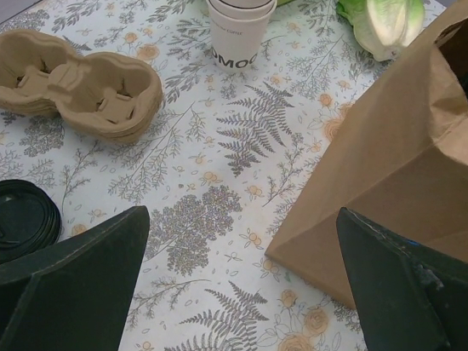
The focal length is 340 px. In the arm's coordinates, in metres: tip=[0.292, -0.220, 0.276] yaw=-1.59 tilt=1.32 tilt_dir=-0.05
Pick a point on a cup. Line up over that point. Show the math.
Cup: at (236, 39)
Going straight down, the gripper lands at: (215, 285)
Offset right in the image ≈ 0.008 m
Offset up in the image ≈ 0.287 m
Image right, in the arm's axes = (cos(yaw), sin(yaw)) = (cos(-1.59), sin(-1.59)) = (-0.019, -1.000)
Image up, in the arm's axes = (-sin(yaw), cos(yaw)) = (1.000, -0.019)
Move = offset right × image right + offset up × image up = 0.008 × (-0.019, -1.000) + 0.287 × (1.000, -0.019) = (0.287, -0.013) m
Target = tip + move = (0.292, -0.220) + (0.287, -0.013) = (0.579, -0.233) m
Length of the move = √(0.287² + (-0.013)²) = 0.287 m
Already lined up (within 0.02 m)? 0.287 ≥ 0.02, so no
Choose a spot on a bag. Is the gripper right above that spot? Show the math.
Bag: at (410, 161)
Going straight down, the gripper lands at: (215, 285)
Offset right in the image ≈ 0.079 m
Offset up in the image ≈ 0.028 m
Image right, in the arm's axes = (cos(yaw), sin(yaw)) = (cos(-1.59), sin(-1.59)) = (-0.019, -1.000)
Image up, in the arm's axes = (-sin(yaw), cos(yaw)) = (1.000, -0.019)
Move = offset right × image right + offset up × image up = 0.079 × (-0.019, -1.000) + 0.028 × (1.000, -0.019) = (0.026, -0.080) m
Target = tip + move = (0.292, -0.220) + (0.026, -0.080) = (0.318, -0.300) m
Length of the move = √(0.026² + (-0.080)²) = 0.084 m
Lined up (within 0.02 m)? 0.084 ≥ 0.02, so no
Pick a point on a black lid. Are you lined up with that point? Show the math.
Black lid: at (20, 221)
Going straight down, the gripper lands at: (215, 285)
Offset right in the image ≈ -0.208 m
Offset up in the image ≈ 0.054 m
Image right, in the arm's axes = (cos(yaw), sin(yaw)) = (cos(-1.59), sin(-1.59)) = (-0.019, -1.000)
Image up, in the arm's axes = (-sin(yaw), cos(yaw)) = (1.000, -0.019)
Move = offset right × image right + offset up × image up = -0.208 × (-0.019, -1.000) + 0.054 × (1.000, -0.019) = (0.058, 0.207) m
Target = tip + move = (0.292, -0.220) + (0.058, 0.207) = (0.350, -0.013) m
Length of the move = √(0.058² + 0.207²) = 0.215 m
Lined up (within 0.02 m)? 0.215 ≥ 0.02, so no
